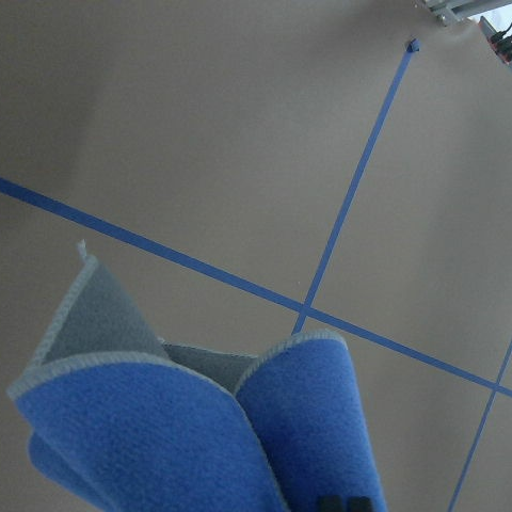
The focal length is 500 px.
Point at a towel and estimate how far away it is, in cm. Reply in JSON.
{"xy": [145, 421], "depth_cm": 12.8}
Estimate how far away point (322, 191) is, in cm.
53.4
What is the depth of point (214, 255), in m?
0.477
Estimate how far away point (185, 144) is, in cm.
44.4
